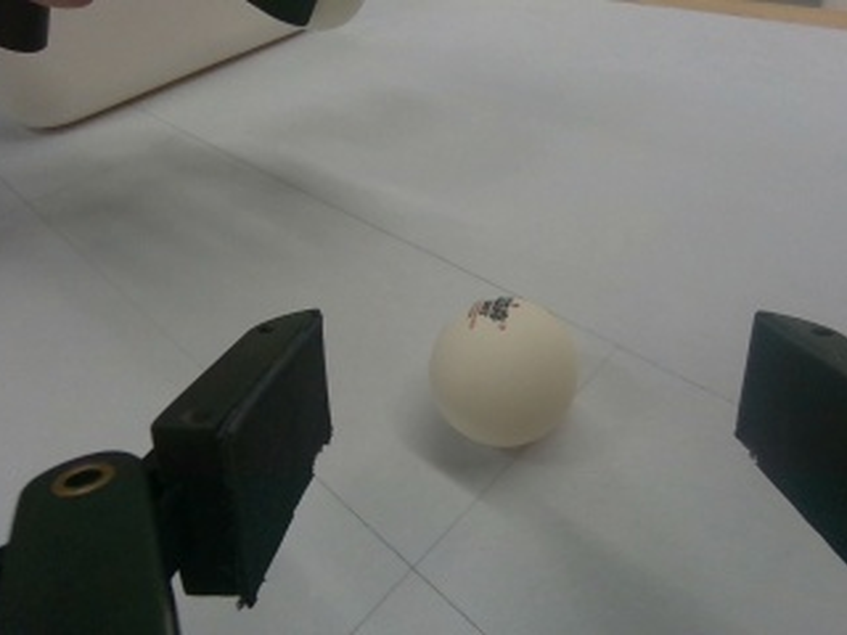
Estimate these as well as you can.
How wide do my fingers need to spread to hold the white table tennis ball seen at (504, 355)?
Looks like 3.7 centimeters.
